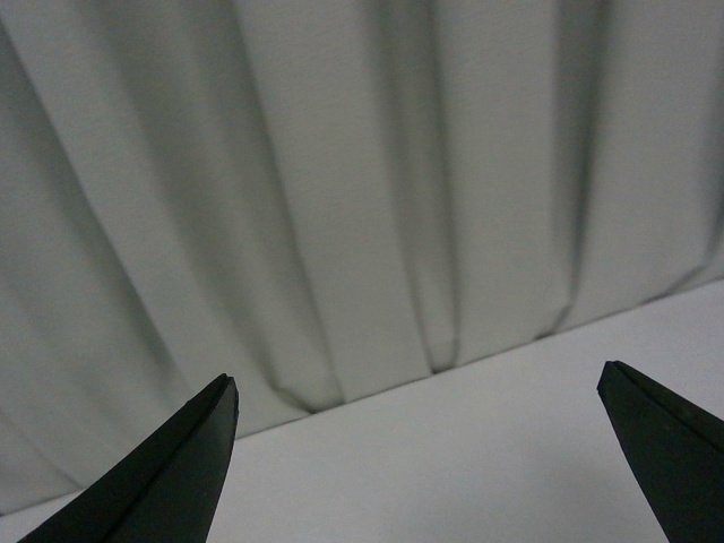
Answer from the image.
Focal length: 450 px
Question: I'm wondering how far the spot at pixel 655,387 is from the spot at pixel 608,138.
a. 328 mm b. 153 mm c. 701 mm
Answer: a.

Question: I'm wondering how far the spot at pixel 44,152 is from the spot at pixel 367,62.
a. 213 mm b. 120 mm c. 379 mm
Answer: a.

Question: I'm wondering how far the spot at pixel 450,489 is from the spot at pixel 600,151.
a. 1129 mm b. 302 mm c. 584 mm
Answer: b.

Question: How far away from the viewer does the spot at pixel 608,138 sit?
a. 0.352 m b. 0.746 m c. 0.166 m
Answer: a.

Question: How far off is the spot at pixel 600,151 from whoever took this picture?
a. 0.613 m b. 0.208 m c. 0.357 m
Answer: c.

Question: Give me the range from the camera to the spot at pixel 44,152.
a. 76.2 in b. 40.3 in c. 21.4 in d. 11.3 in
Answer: d.

